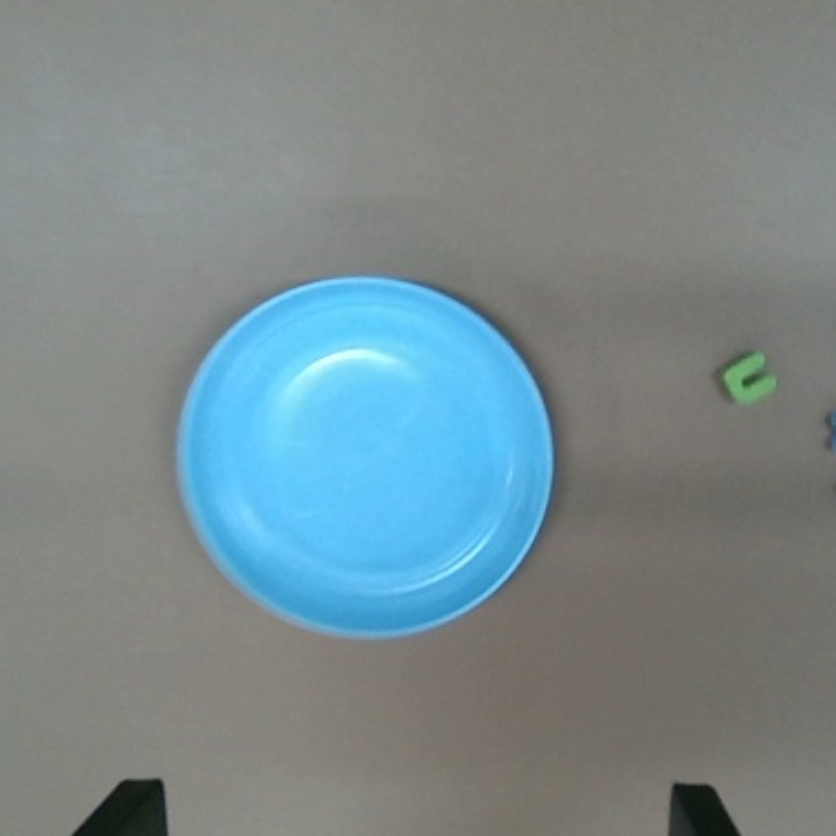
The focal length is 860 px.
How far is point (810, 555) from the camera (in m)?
0.51
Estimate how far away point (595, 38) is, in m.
0.42
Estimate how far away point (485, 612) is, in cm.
51.3
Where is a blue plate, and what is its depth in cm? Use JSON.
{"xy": [366, 454], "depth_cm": 47.9}
